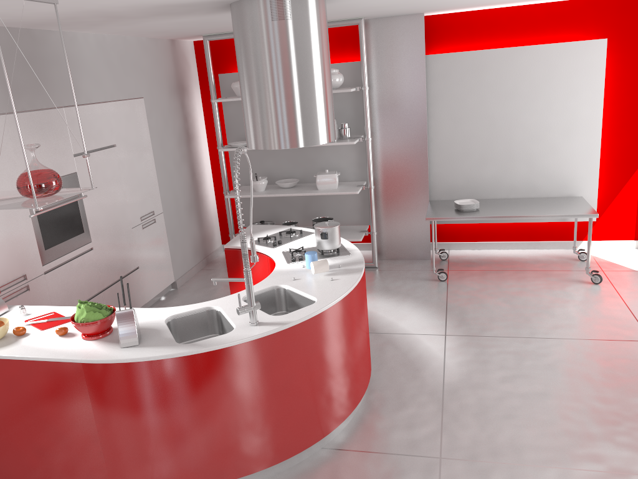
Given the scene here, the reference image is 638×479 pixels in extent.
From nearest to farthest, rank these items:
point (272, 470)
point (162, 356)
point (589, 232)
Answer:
point (162, 356)
point (272, 470)
point (589, 232)

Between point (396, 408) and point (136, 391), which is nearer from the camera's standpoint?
point (136, 391)

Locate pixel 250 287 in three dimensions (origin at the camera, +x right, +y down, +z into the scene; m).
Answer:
(-0.35, 0.24, 2.84)

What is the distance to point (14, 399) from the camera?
114 inches

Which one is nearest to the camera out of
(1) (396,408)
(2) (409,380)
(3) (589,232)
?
(1) (396,408)

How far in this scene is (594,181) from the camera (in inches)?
223

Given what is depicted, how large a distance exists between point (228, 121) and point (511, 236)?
3505mm

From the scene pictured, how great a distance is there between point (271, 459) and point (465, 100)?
417 centimetres

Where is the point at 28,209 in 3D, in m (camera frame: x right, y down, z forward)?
(-2.09, -0.21, 3.97)

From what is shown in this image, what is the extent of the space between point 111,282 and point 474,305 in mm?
3255

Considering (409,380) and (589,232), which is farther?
(589,232)

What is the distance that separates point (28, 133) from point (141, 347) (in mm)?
2157

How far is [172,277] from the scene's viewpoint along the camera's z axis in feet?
19.6

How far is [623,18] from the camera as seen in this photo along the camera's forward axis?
5.43 meters

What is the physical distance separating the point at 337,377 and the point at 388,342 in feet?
4.26

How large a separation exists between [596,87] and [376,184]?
236 centimetres

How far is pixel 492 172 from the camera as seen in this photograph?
586 cm

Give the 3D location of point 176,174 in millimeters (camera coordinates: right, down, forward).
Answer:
(-1568, -714, 6061)

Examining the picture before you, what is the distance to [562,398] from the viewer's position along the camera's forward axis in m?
3.53

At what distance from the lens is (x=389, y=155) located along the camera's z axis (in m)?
5.99

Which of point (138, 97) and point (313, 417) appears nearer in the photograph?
point (313, 417)

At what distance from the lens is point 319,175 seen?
5859 mm

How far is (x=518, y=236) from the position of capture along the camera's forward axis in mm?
6296
